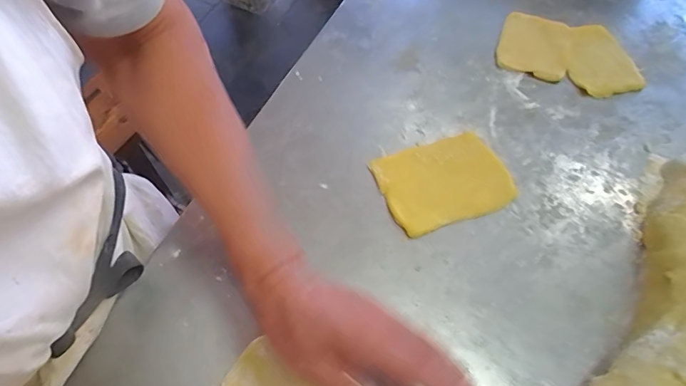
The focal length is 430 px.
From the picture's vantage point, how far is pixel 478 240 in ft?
1.47

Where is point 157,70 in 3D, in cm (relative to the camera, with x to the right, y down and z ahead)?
(-14.1, -9.4, 32.5)

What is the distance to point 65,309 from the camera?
10.72 inches

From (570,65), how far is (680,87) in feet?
0.52

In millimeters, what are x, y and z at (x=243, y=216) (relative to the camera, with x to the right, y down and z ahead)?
(-76, 18, 324)

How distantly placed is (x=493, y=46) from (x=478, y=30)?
0.124ft

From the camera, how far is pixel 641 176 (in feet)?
1.67

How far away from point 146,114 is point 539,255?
0.40 meters

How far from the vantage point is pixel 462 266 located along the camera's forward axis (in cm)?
43.3

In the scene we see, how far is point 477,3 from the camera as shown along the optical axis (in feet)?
2.22

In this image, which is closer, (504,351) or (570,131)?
(504,351)

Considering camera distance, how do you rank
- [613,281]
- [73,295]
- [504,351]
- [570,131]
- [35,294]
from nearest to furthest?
[35,294], [73,295], [504,351], [613,281], [570,131]

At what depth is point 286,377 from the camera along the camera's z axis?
14.28 inches

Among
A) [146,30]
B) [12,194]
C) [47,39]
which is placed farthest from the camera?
[146,30]

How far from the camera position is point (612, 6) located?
2.451ft

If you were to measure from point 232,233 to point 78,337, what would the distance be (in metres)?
0.15

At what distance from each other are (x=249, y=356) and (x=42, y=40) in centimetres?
28.1

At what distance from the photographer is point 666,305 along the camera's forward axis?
38.6cm

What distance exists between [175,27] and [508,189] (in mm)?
378

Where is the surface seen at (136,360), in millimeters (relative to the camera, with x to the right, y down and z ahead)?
(-184, 150, 380)

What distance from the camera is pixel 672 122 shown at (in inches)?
21.87

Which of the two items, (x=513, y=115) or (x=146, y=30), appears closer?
(x=146, y=30)

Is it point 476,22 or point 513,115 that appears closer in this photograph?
point 513,115
